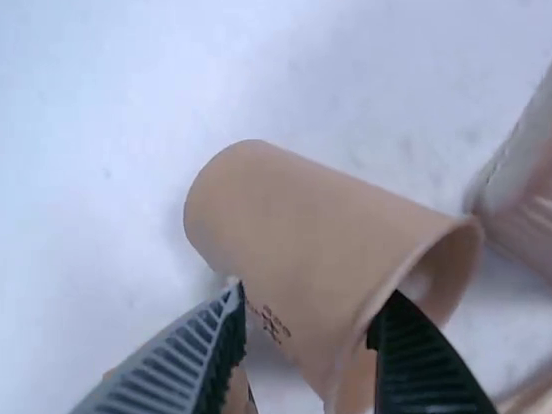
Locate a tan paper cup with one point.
(321, 249)
